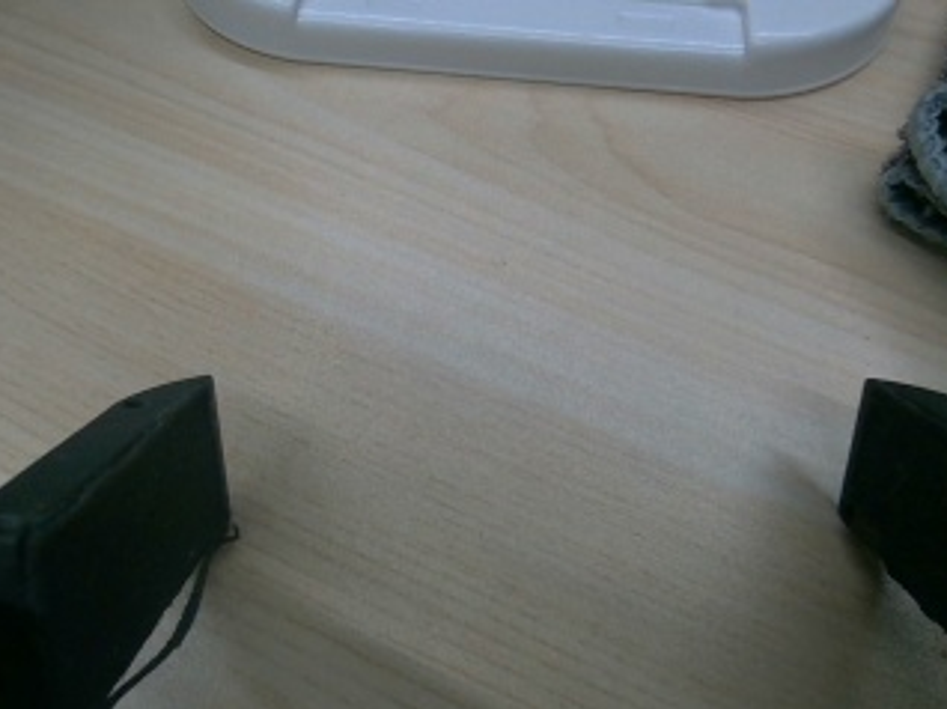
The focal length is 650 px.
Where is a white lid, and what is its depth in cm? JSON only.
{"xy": [737, 49], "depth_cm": 12.9}
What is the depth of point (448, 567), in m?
0.09
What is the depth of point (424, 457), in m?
0.10
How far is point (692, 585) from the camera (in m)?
0.09
